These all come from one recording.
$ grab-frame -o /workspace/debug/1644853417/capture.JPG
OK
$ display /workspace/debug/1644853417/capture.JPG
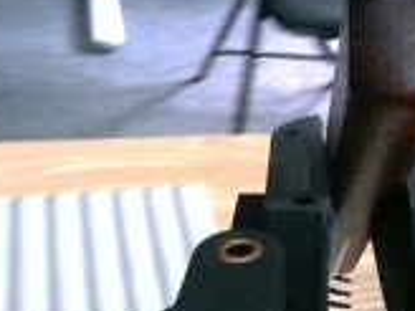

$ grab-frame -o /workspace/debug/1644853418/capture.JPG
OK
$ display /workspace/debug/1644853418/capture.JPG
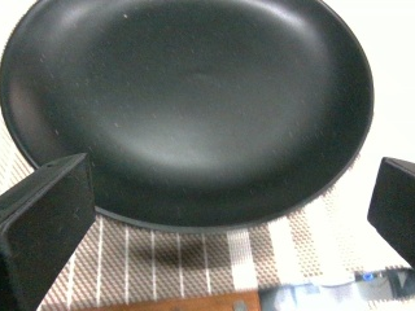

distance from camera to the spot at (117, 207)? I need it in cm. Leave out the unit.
12.2
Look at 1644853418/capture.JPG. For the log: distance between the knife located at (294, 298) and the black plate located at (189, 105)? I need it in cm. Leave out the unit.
11.7
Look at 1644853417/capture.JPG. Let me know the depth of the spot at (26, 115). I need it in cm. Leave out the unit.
129.5
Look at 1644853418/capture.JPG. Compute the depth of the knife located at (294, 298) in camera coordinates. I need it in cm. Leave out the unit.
13.1
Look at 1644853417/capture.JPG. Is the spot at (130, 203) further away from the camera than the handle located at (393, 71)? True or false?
true
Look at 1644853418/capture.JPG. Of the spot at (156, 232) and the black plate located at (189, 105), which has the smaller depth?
spot at (156, 232)
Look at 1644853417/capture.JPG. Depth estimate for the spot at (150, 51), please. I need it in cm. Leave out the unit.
155.1
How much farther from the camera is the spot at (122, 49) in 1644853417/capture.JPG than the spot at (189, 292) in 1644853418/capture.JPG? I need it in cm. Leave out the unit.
140.4
